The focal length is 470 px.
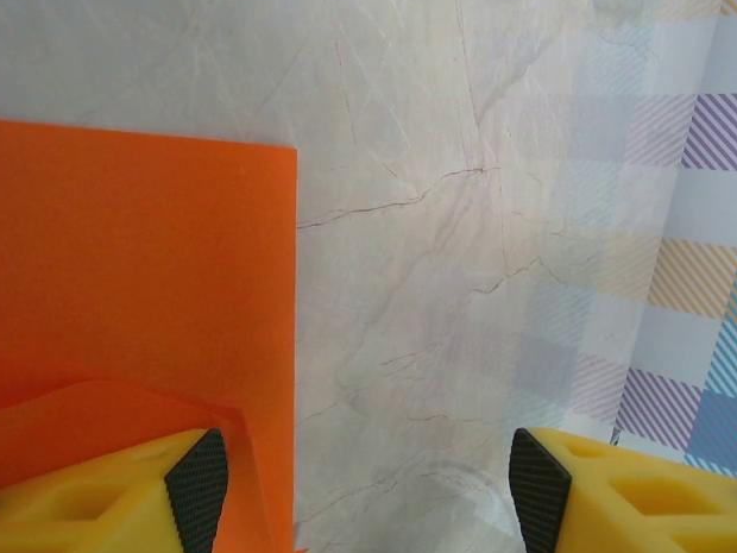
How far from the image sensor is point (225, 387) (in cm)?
9.4

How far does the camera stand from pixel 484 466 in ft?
0.773

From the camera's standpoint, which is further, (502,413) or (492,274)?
(502,413)

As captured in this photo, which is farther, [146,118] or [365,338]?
[365,338]

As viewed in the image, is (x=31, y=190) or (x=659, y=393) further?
(x=659, y=393)

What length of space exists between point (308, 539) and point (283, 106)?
11.6 cm

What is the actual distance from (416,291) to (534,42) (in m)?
0.105

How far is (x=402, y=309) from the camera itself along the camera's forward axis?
143 mm

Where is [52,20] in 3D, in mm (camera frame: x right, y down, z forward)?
(-42, -34, 61)

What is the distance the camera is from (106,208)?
0.070m

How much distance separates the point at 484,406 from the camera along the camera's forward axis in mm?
215

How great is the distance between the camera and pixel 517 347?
0.232 m

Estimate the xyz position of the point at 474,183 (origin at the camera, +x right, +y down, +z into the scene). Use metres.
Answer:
(0.037, -0.032, 0.161)

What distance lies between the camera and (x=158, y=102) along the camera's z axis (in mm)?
74

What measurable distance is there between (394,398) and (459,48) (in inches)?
4.29

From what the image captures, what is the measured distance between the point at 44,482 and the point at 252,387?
0.131 ft

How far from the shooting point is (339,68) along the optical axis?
10.2 cm
